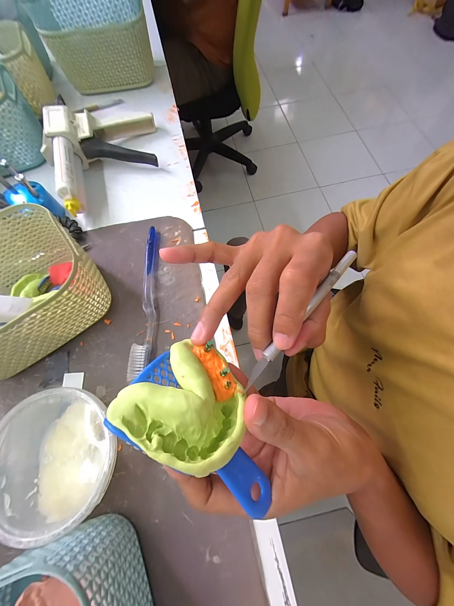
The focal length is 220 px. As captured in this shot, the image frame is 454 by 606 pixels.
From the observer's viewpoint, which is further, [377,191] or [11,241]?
[377,191]

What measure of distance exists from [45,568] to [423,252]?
1.170ft

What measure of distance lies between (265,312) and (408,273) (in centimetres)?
17.3

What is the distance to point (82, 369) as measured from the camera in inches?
9.45

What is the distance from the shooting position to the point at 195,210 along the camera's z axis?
0.316m

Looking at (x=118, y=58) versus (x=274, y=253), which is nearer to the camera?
(x=274, y=253)

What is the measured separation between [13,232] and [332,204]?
1598mm

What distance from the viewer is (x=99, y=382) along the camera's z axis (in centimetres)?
23.6

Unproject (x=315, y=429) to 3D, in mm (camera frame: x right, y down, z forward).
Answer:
(54, 77, 136)

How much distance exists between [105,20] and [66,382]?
509 millimetres

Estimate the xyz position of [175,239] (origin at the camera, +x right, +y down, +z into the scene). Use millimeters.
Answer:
(-67, -84, 294)

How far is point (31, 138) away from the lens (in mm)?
322

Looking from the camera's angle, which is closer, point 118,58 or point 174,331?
point 174,331

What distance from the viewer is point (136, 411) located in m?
0.110

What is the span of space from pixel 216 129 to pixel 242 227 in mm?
561

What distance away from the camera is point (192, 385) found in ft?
0.389

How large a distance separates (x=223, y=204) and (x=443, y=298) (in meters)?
1.259

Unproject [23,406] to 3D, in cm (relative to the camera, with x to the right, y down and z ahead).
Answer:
(-17.3, 8.8, 19.0)

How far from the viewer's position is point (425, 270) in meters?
0.203

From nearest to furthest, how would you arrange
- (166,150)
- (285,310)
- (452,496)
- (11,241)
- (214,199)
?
(285,310)
(452,496)
(11,241)
(166,150)
(214,199)

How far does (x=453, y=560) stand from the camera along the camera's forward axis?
186mm

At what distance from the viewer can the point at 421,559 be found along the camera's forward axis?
194 mm

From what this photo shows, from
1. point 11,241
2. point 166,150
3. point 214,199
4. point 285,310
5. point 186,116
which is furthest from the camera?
point 214,199
